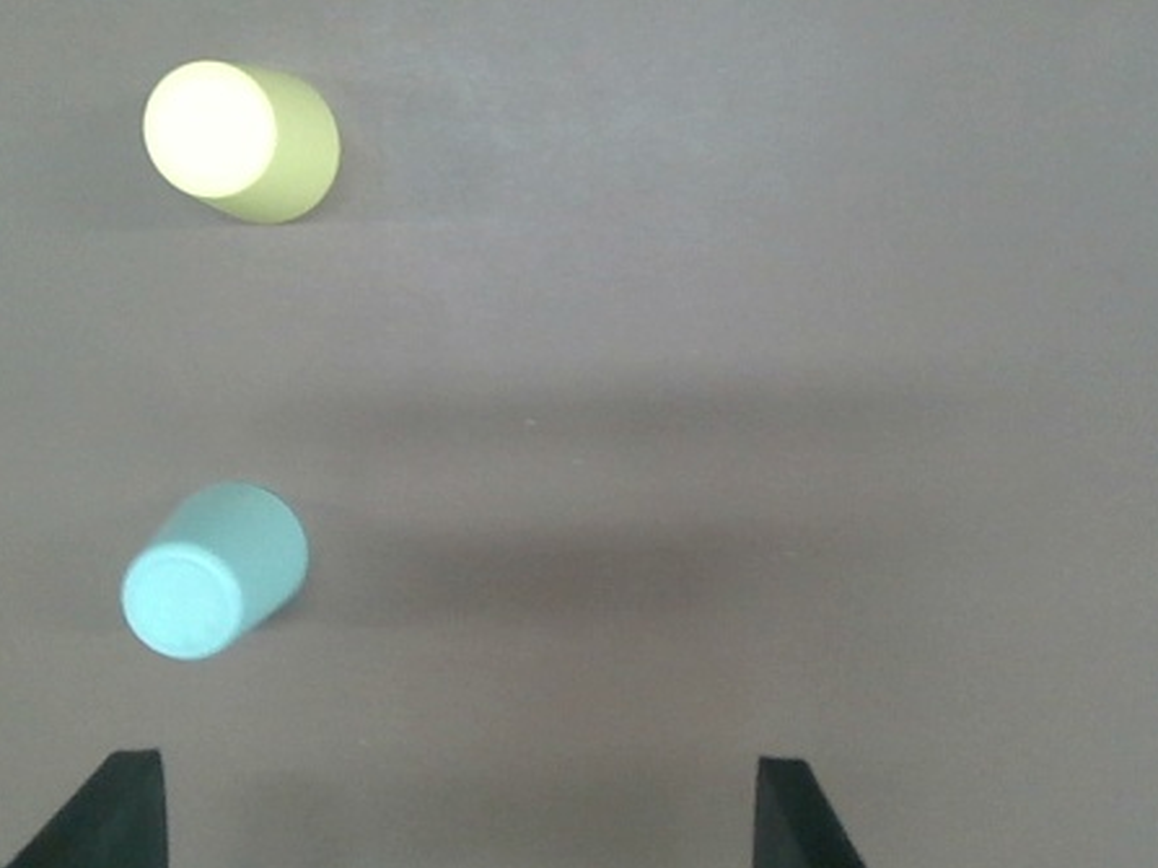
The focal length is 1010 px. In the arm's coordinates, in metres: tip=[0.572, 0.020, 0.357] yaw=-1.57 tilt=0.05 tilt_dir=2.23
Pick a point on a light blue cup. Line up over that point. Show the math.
Light blue cup: at (224, 560)
Going straight down, the gripper lands at: (535, 430)
Error right in the picture ~ -0.140 m
Error up in the picture ~ -0.046 m
Picture right, in the arm's axes = (cos(yaw), sin(yaw)) = (cos(-1.57), sin(-1.57)) = (0.001, -1.000)
Picture up, in the arm's axes = (-sin(yaw), cos(yaw)) = (1.000, 0.001)
Move = error right * picture right + error up * picture up = -0.140 * (0.001, -1.000) + (-0.046) * (1.000, 0.001) = (-0.046, 0.140) m
Target = tip + move = (0.572, 0.020) + (-0.046, 0.140) = (0.526, 0.160) m
Distance to move = sqrt((-0.046)**2 + 0.140**2) = 0.147 m
Lined up to begin with (within 0.02 m)? 0.147 >= 0.02, so no
